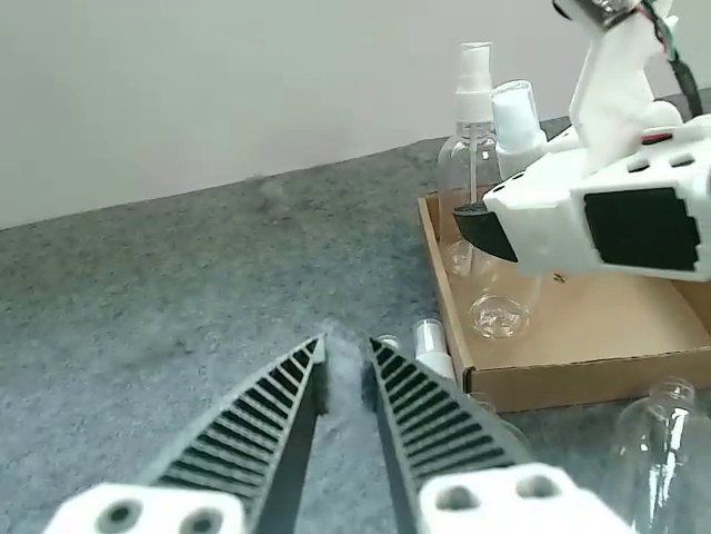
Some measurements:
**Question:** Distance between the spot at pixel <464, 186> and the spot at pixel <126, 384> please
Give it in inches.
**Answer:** 9.4 in

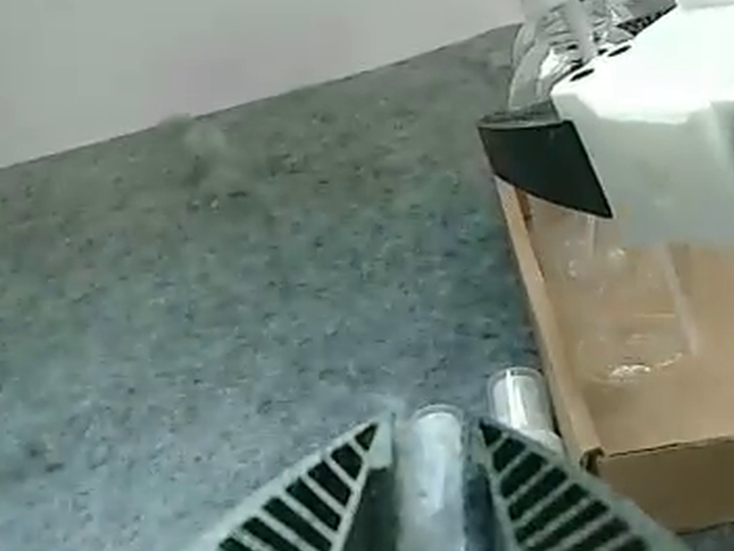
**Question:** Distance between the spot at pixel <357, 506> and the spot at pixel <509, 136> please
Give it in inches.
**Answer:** 4.9 in

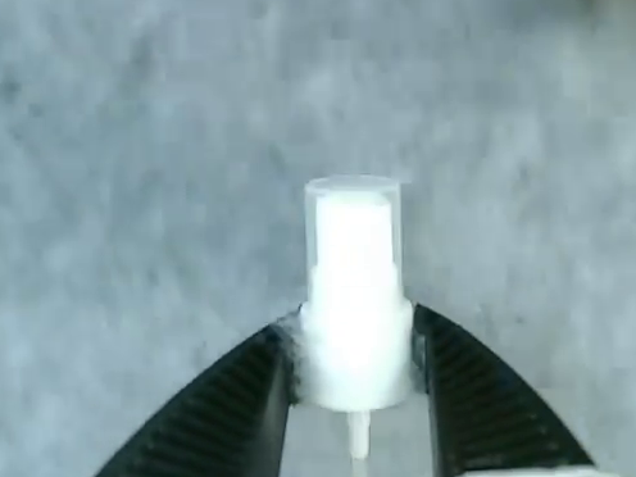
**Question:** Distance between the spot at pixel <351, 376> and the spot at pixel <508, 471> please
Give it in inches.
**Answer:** 1.6 in

